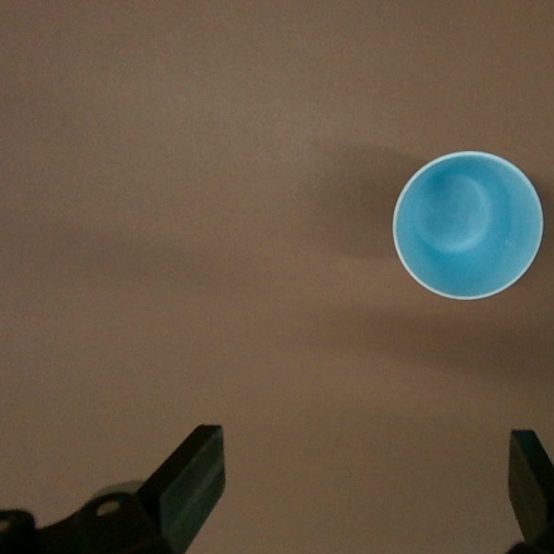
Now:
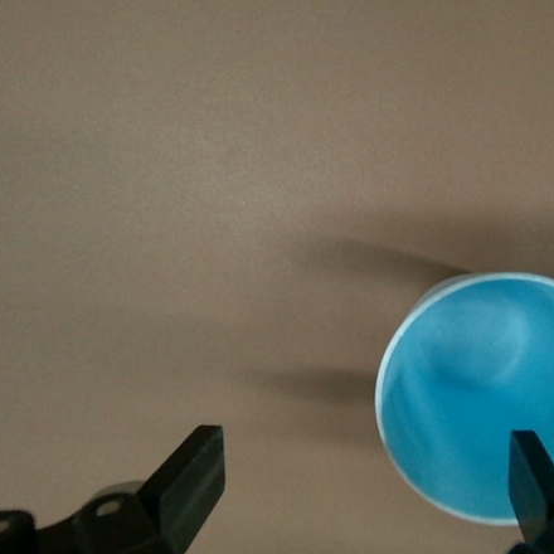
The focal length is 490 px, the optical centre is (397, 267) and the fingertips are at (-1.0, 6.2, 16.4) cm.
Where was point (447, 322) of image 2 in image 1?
[436, 201]
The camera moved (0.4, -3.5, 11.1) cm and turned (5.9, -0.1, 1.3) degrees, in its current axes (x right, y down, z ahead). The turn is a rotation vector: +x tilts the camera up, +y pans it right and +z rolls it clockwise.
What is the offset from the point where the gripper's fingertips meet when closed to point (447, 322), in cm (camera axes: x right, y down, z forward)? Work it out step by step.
In image 1: (436, 201)
Lens distortion: small
Corrected for the turn = (436, 201) rotated by (-5.9, 0.1, -1.3) degrees = (436, 251)
Parallax in y = 251 - 322 = -71 px
Pixels from centre = 251 - 267 = -16 px
Depth = (focal length × move down - pixels from centre × move ahead) / parallax = (490 × (-3.5) - (-16) × 11.1) / (-71) = (-1715 - (-177.6)) / (-71) = -1537.4 / (-71) = 21.7 cm
Right of the camera = (x - centre x) × depth / focal length = (447 - 397) × 21.7 / 490 = 2.2 cm
Down from the camera = (y - centre y) × depth / focal length = (322 - 267) × 21.7 / 490 = 2.4 cm
From the fingertips = (right, down, depth) - fingertips = (2.2, 2.4, 21.7) - (-1.0, 6.2, 16.4) = (3.2, -3.8, 5.3) cm
Would the fingertips close on that exact spot? no
